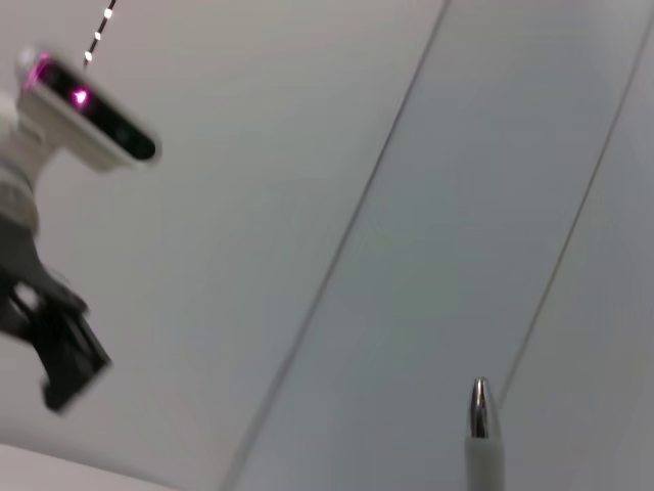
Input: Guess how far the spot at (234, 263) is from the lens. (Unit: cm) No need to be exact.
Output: roughly 85 centimeters
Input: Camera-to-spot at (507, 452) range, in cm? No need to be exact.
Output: roughly 52 centimeters
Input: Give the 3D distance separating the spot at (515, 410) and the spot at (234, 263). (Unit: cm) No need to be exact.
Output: roughly 44 centimeters
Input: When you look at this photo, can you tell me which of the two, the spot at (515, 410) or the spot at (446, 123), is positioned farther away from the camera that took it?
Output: the spot at (446, 123)
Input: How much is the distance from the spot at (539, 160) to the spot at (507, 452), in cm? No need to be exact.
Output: roughly 29 centimeters
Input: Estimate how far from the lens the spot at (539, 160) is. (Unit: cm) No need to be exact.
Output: roughly 64 centimeters
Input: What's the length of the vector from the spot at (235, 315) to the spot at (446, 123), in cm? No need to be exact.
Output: roughly 38 centimeters
